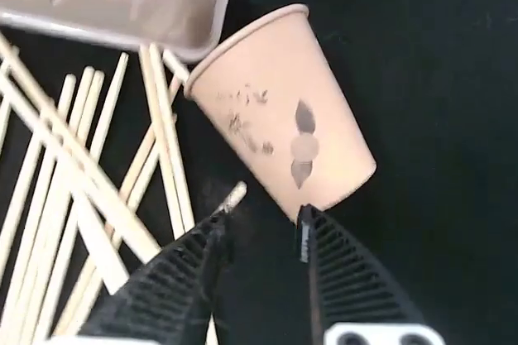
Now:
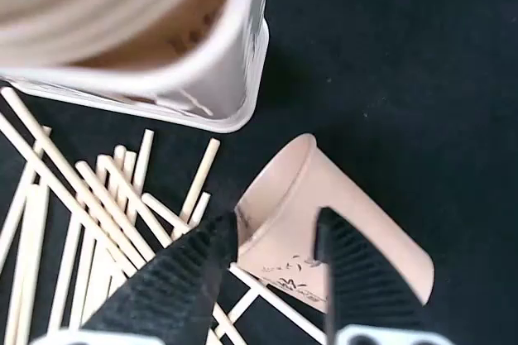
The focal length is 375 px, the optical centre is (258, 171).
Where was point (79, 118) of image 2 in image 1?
[50, 42]
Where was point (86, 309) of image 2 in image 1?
[38, 236]
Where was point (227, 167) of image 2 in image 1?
hidden
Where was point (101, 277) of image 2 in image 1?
[59, 202]
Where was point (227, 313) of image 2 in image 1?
hidden
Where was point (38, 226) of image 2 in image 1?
out of view
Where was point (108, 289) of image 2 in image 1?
[65, 213]
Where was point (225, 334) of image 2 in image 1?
hidden
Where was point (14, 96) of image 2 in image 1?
out of view
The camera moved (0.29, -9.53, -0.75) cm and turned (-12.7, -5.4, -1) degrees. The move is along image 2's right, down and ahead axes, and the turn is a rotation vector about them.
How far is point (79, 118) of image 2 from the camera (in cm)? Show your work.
In image 1: (50, 42)
Lens distortion: small
With the camera's turn undone = (50, 42) rotated by (12.7, 5.4, 1) degrees = (78, -55)
Disparity in y = -55 - 118 = -173 px
Pixels from centre = -55 - 171 = -226 px
Depth = (focal length * move down - pixels from centre * move ahead) / disparity = (375 * (-9.53) - (-226) * (-0.75)) / (-173) = (-3573.75 - 169.5) / (-173) = -3743.25 / (-173) = 21.6 cm
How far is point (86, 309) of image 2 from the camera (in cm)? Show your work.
In image 1: (38, 236)
Lens distortion: small
With the camera's turn undone = (38, 236) rotated by (12.7, 5.4, 1) degrees = (85, 148)
Disparity in y = 148 - 309 = -161 px
Pixels from centre = 148 - 171 = -23 px
Depth = (focal length * move down - pixels from centre * move ahead) / disparity = (375 * (-9.53) - (-23) * (-0.75)) / (-161) = (-3573.75 - 17.25) / (-161) = -3591 / (-161) = 22.3 cm
